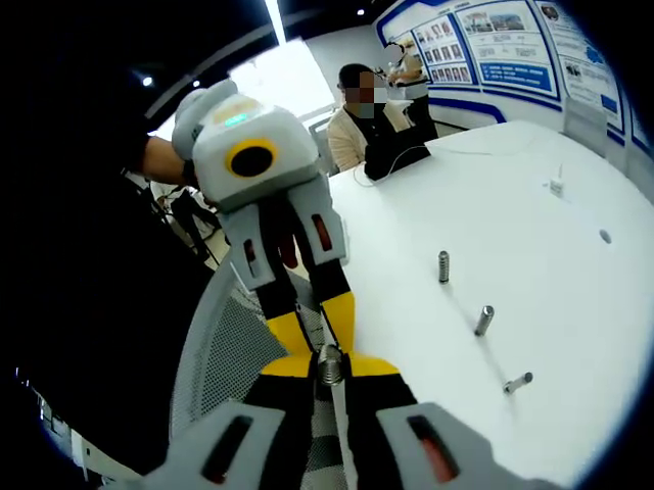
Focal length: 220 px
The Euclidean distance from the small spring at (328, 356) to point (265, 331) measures 21 cm.
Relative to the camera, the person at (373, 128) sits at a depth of 87 cm.
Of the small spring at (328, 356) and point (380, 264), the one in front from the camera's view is the small spring at (328, 356).
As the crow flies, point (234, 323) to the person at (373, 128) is 97 cm.
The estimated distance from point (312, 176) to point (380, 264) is 26 cm.
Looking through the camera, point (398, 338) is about 26 cm away.
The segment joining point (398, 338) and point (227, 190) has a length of 26 cm.
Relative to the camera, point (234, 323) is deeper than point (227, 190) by 15 cm.
